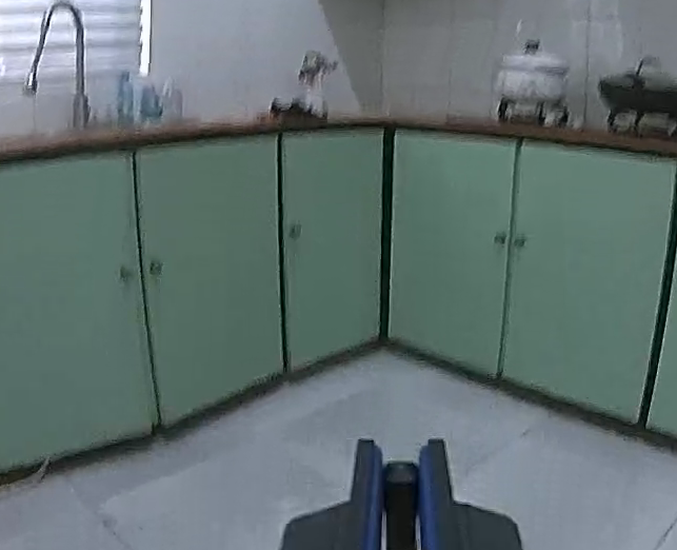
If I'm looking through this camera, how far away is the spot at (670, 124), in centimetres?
158 centimetres

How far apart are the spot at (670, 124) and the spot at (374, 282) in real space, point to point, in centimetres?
104 centimetres

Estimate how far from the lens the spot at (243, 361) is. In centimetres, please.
176 centimetres

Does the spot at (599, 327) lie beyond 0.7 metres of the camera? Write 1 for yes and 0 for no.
1

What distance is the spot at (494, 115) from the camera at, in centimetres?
230 centimetres

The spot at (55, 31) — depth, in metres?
1.71 metres

